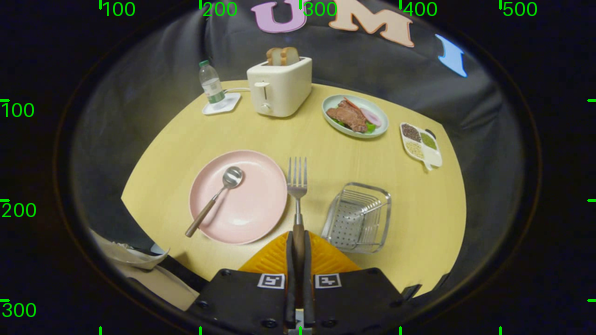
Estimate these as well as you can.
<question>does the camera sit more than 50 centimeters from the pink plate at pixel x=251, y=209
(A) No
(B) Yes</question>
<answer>(A) No</answer>
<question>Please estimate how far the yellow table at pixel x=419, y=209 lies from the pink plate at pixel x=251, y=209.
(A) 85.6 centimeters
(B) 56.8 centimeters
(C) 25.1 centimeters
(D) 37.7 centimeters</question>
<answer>(D) 37.7 centimeters</answer>
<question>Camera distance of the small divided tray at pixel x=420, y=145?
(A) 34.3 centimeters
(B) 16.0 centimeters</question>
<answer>(A) 34.3 centimeters</answer>
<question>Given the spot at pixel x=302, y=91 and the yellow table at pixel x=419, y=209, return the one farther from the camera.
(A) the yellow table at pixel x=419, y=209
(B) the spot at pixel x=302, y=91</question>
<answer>(B) the spot at pixel x=302, y=91</answer>
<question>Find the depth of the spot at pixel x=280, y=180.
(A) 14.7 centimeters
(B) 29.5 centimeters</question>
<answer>(B) 29.5 centimeters</answer>
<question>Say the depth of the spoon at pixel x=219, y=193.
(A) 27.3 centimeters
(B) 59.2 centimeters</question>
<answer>(A) 27.3 centimeters</answer>
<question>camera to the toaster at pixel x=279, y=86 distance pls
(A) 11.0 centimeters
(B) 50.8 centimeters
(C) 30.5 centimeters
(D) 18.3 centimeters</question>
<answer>(C) 30.5 centimeters</answer>
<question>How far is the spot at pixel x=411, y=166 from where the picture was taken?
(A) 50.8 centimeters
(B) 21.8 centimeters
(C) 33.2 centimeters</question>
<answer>(C) 33.2 centimeters</answer>
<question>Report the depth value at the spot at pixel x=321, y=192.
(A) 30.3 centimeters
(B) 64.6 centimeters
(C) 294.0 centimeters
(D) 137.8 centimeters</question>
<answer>(A) 30.3 centimeters</answer>
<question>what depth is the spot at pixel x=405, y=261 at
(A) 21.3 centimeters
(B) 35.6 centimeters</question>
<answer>(A) 21.3 centimeters</answer>
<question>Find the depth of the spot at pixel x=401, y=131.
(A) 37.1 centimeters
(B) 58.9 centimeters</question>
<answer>(A) 37.1 centimeters</answer>
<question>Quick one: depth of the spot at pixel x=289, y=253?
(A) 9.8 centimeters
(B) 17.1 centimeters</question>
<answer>(A) 9.8 centimeters</answer>
